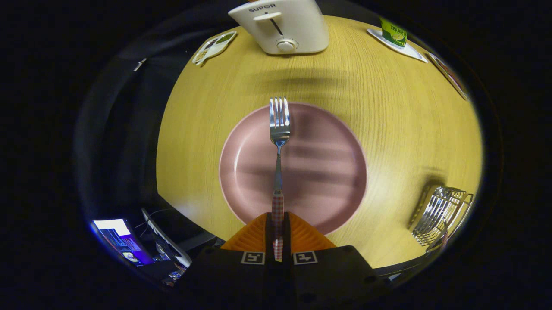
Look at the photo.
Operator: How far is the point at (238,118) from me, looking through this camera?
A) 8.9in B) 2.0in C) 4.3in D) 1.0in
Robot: A)
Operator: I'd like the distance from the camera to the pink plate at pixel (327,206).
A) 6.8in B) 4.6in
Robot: A)
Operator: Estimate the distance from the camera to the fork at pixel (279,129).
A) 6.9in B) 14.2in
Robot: A)
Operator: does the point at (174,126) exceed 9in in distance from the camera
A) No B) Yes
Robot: B)
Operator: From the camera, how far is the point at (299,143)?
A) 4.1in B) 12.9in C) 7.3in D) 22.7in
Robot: C)
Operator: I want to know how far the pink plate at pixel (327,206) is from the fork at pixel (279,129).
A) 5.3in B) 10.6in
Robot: A)
